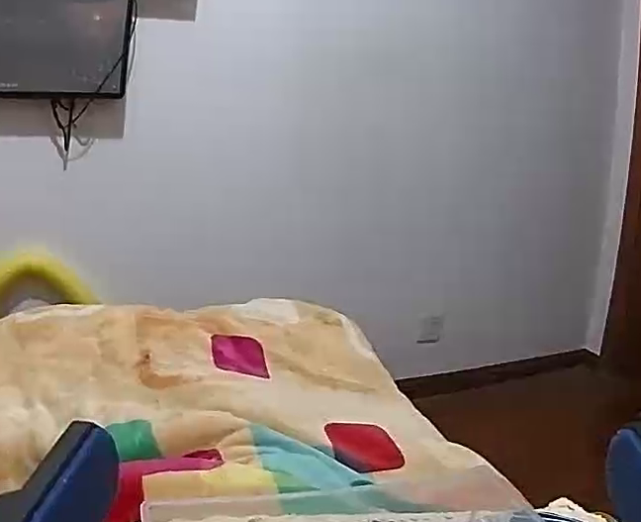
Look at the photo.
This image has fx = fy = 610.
> What depth does the camera see the point at (x=290, y=482) at? (in m) Reply in plain English.
The depth is 0.52 m.
> From where this photo was taken, how far away is the point at (x=380, y=130)? (in m) Reply in plain English.
Close to 1.82 m.
> Please determine how far apart the point at (x=290, y=482) and the point at (x=444, y=248) are. (in m) Reply in plain English.
approx 1.59 m
> Please tell me the depth of the point at (x=247, y=489) as seen from the camera. (in m) Reply in plain English.
That's 0.50 m.
> Find the depth of the point at (x=444, y=248). (in m) Reply in plain English.
2.03 m.
> Camera-to-point at (x=457, y=91) range? (in m) Reply in plain English.
Its depth is about 1.90 m.
> Checking: how far is the point at (x=334, y=36) from my camera right now? (in m) Reply in plain English.
Looks like 1.69 m.
